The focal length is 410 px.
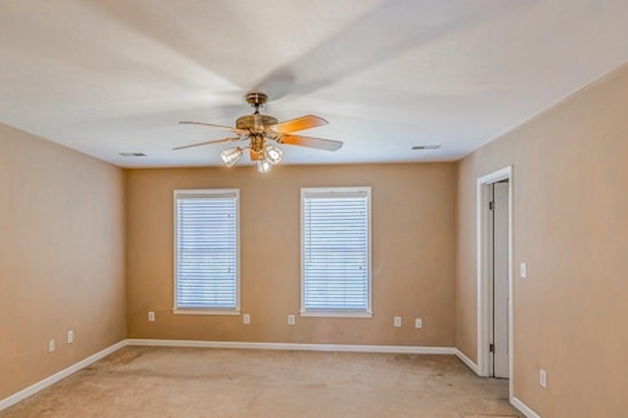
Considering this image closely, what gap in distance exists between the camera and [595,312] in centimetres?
268

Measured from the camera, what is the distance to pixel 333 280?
547cm

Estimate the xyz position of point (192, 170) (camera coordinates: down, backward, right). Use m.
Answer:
(-0.52, -5.64, -1.70)

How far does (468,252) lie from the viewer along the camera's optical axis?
4.94 metres

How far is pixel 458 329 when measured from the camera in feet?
17.1

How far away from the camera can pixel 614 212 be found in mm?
2560

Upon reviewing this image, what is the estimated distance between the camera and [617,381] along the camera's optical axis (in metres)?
2.45

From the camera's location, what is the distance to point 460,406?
3604 millimetres

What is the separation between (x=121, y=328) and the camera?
5.35 metres

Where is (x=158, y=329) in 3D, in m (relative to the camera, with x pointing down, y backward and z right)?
(1.69, -5.47, -2.19)

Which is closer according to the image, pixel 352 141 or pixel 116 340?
pixel 352 141

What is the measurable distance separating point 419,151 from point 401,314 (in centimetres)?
210

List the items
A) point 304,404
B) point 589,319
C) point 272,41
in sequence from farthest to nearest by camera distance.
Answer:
point 304,404, point 589,319, point 272,41

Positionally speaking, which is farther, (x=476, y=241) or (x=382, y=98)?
(x=476, y=241)

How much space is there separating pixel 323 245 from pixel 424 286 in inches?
55.5

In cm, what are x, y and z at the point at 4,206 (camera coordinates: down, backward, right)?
(-2, -343, -272)

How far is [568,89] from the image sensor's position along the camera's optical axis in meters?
2.94

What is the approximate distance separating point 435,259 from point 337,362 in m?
1.85

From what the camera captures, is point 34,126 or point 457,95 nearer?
point 457,95

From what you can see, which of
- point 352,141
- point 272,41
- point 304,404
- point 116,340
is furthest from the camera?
point 116,340

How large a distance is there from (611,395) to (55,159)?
5.04 meters

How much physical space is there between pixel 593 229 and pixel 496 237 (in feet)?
5.88

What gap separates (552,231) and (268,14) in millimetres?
2599
